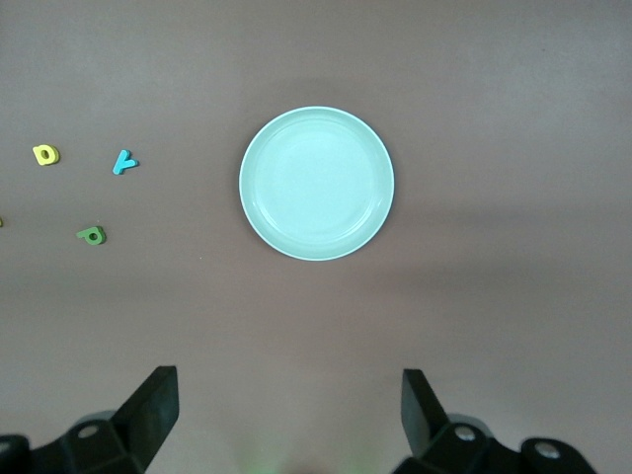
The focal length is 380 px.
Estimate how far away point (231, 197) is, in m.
0.516
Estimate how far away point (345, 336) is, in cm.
57.6
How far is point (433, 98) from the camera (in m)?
0.484
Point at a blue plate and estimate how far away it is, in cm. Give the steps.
Position in the image: (317, 182)
Opposite edges: (239, 183), (393, 183)
Size in pixels = 393 − 239 = 154 px
Physical size ≈ 19.7 cm
Distance from the camera = focal length × physical size ÷ size in pixels = 380 × 19.7 ÷ 154 = 48.6 cm
